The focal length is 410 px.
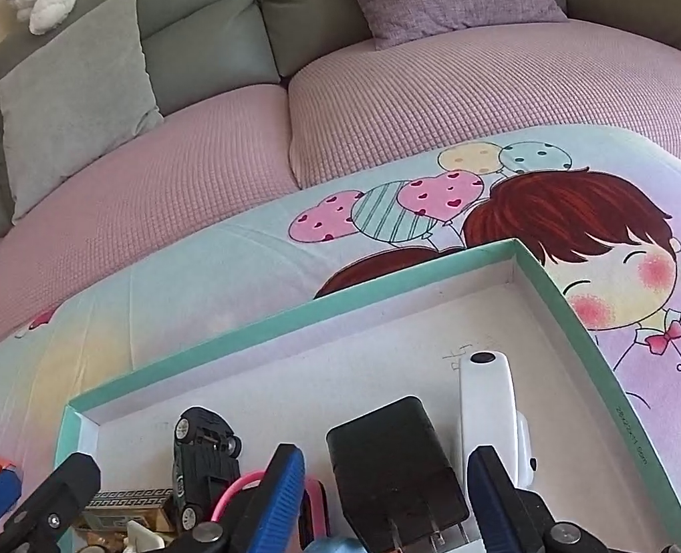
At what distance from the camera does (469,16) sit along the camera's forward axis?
63.4cm

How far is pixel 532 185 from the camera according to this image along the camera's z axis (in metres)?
0.266

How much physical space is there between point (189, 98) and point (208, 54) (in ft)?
0.346

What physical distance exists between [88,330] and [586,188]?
0.411 m

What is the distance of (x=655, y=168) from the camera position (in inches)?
9.94

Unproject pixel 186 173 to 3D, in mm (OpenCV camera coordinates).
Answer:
(-196, -137, 491)

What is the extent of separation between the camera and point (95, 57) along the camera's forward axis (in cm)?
65.1

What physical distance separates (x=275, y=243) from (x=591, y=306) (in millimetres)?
217

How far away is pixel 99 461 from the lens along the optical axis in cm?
21.3

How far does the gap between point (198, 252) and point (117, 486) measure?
0.647 feet

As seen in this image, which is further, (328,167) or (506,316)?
(328,167)

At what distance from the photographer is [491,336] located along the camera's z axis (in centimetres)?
19.6

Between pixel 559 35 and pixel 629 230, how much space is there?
0.558 m

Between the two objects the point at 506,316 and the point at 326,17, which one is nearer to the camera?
the point at 506,316

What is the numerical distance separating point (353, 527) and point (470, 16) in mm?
809

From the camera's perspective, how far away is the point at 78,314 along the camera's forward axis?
0.338m

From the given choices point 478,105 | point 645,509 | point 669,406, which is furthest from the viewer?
point 478,105

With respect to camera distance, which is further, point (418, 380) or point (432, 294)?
point (432, 294)

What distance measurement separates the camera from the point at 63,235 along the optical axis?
505 millimetres

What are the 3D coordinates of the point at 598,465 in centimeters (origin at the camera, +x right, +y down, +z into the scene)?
(10.9, 7.7, 13.5)

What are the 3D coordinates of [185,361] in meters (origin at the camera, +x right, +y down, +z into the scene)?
(-0.088, 0.045, 0.217)

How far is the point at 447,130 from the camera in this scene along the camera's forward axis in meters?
0.401

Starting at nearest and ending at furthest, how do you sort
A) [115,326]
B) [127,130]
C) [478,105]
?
[115,326] < [478,105] < [127,130]
